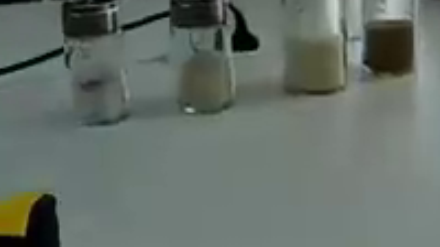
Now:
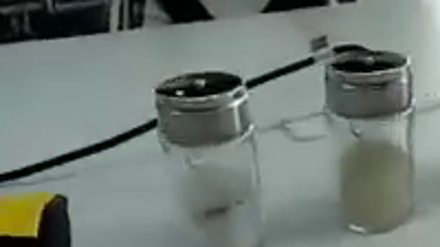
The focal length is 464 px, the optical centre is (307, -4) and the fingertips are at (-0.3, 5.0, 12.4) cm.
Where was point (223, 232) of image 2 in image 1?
[96, 101]
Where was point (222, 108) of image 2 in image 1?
[100, 12]
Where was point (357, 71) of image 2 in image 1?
out of view
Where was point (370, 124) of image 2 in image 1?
[199, 34]
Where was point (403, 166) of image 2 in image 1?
[224, 69]
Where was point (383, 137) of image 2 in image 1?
[212, 50]
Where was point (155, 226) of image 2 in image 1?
[54, 108]
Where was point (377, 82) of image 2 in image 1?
[201, 4]
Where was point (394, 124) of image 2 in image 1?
[214, 34]
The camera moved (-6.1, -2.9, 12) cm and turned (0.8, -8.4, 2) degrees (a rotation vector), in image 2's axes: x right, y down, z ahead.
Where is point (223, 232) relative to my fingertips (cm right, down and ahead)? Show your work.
Match in image 1: (96, 101)
Lens distortion: too large to triangulate
Depth ≈ 19.5 cm
Right of the camera ≈ -4.0 cm
Down from the camera ≈ 11.1 cm
Offset = (right, down, depth) - fingertips = (-4.0, 11.1, 19.5) - (-0.3, 5.0, 12.4) = (-3.7, 6.1, 7.1) cm
Between the fingers? no
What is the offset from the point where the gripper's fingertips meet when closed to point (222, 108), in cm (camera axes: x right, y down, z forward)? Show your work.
Match in image 1: (100, 12)
Lens distortion: noticeable, but triangulation still works here
Without the rotation = (100, 12) rotated by (-0.8, 8.4, -2) degrees = (178, 23)
Disparity in y = 23 - 108 = -85 px
Pixels from centre = 23 - (-4) = 27 px
Depth = (focal length × move down - pixels from centre × move ahead) / disparity = (464 × (-2.9) - 27 × 12) / (-85) = (-1345.6 - 324) / (-85) = -1669.6 / (-85) = 19.6 cm
Right of the camera ≈ -3.7 cm
Down from the camera ≈ 4.9 cm
Offset = (right, down, depth) - fingertips = (-3.7, 4.9, 19.6) - (-0.3, 5.0, 12.4) = (-3.4, -0.1, 7.2) cm
Between the fingers? no
